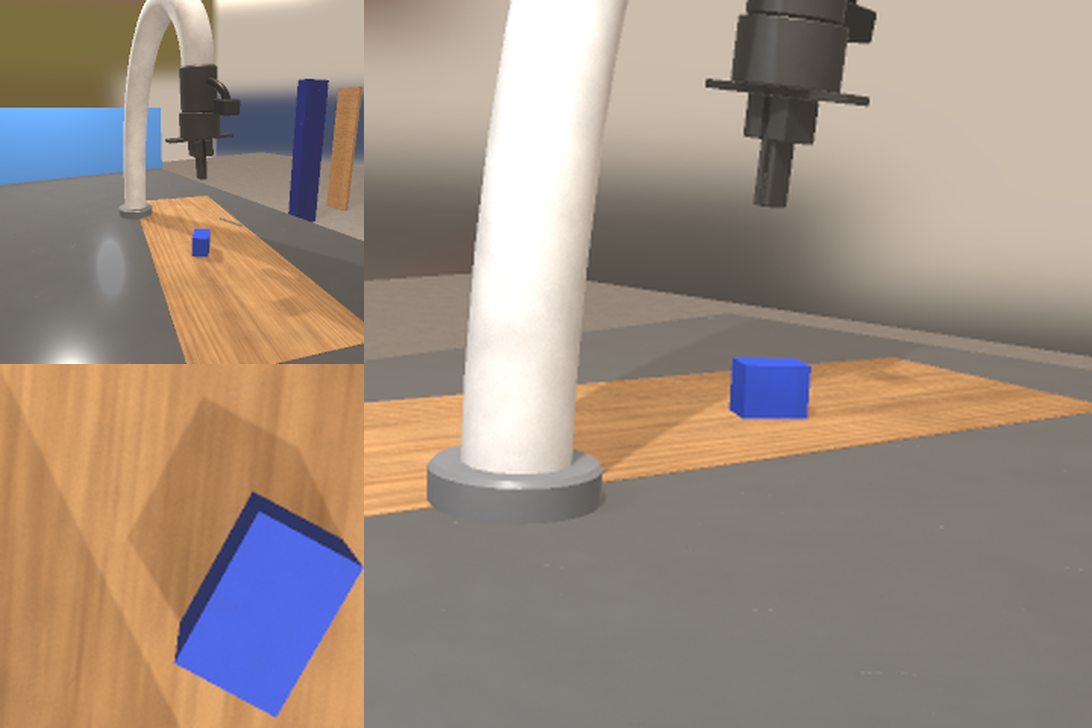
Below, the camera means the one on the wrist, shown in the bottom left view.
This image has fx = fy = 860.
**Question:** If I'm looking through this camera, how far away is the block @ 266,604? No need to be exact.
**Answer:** Seen from the camera, the block @ 266,604 lies at a depth of 0.23 m.

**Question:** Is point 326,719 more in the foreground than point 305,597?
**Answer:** No

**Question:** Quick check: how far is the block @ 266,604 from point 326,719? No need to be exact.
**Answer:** Taking depth into account, the block @ 266,604 and point 326,719 are 0.06 m apart.

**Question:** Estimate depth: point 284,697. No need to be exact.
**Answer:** The camera depth at point 284,697 is 0.24 m.

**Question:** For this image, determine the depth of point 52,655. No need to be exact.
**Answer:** Looking through the camera, point 52,655 is about 0.28 m away.

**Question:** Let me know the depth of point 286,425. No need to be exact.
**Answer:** The distance between the lens and point 286,425 is 0.26 m.

